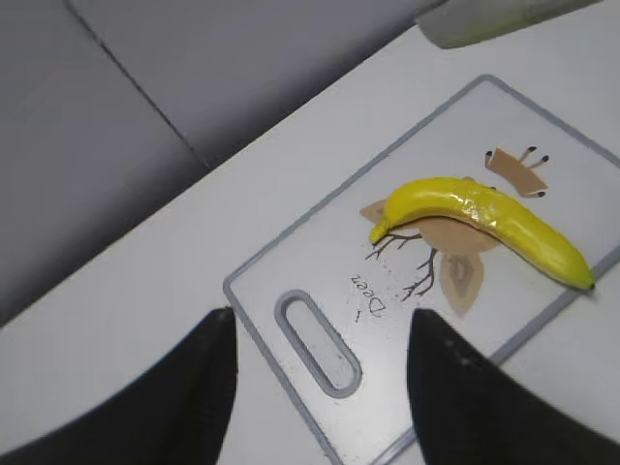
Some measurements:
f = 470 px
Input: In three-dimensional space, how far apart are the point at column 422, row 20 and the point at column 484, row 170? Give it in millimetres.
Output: 223
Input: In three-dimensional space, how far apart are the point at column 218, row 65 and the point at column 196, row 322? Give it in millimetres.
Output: 269
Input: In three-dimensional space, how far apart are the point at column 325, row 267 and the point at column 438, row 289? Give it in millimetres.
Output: 109
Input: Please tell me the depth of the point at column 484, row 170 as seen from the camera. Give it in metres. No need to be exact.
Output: 0.46
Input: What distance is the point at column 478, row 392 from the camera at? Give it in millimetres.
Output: 81
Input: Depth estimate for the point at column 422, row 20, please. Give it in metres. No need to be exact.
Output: 0.57
